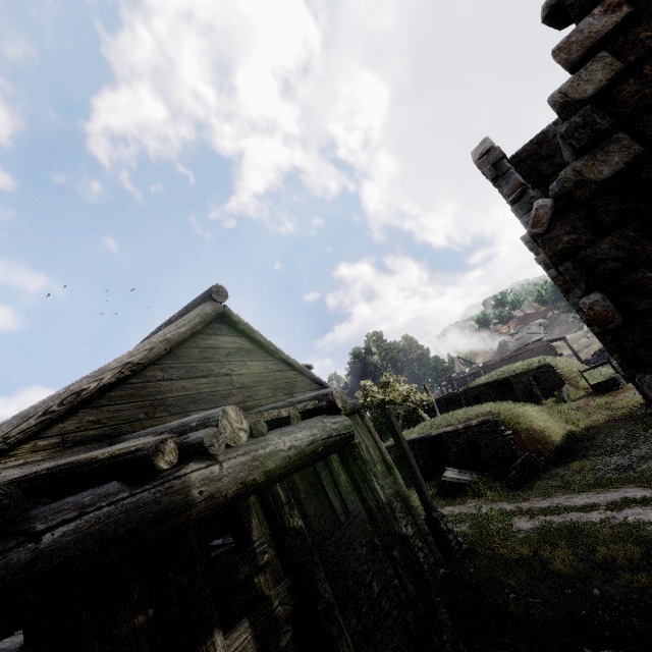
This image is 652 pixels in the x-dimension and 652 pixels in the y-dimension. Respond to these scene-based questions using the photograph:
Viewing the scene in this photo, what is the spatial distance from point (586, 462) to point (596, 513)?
615 centimetres

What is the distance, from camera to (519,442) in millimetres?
17234

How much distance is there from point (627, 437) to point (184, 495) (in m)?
22.0

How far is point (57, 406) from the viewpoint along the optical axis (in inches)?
166

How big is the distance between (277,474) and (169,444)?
49.8 inches

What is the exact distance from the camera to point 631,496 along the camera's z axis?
10109 mm

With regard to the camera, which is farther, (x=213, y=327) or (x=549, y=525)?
(x=549, y=525)

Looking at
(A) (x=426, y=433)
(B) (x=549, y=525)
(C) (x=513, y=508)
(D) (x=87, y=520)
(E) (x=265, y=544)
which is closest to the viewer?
(D) (x=87, y=520)

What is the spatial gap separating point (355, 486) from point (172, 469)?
2.91m

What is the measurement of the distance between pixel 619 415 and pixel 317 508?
2131cm

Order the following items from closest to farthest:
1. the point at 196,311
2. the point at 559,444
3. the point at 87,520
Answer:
the point at 87,520
the point at 196,311
the point at 559,444

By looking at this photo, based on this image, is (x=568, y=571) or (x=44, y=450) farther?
(x=568, y=571)

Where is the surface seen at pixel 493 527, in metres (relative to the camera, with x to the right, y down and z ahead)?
(5.39, 6.48, 10.49)

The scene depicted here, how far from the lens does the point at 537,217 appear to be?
3.57 meters

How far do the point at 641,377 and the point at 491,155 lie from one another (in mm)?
6613

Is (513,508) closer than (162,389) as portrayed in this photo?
No

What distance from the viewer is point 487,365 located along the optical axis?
5144cm

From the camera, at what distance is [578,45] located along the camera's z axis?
338 cm

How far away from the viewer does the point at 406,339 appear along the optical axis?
73625mm

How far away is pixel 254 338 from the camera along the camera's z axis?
7836 mm

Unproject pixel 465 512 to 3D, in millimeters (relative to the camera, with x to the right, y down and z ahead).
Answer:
(5575, 7495, 13070)

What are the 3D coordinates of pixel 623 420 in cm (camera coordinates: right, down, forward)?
(1695, 536, 1855)

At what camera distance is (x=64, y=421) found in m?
4.30
